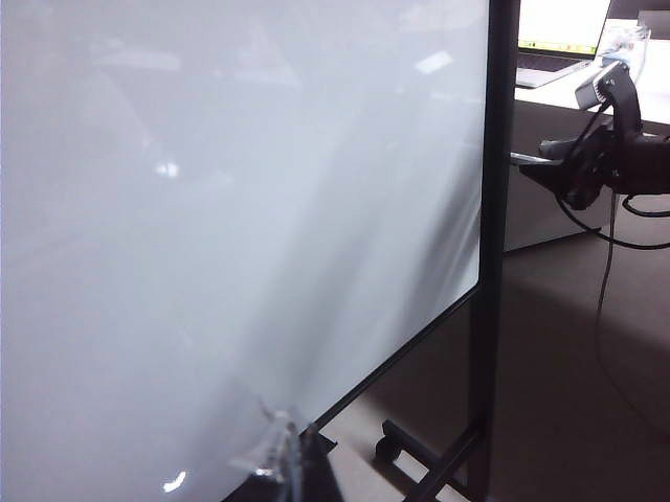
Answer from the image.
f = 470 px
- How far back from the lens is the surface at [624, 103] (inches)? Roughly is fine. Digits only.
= 19
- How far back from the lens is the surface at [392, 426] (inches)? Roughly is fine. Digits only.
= 47
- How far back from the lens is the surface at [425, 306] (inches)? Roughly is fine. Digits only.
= 23
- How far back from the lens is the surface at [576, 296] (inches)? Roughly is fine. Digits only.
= 64
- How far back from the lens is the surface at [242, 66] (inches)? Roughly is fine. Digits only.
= 13
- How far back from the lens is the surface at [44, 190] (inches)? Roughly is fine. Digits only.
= 11
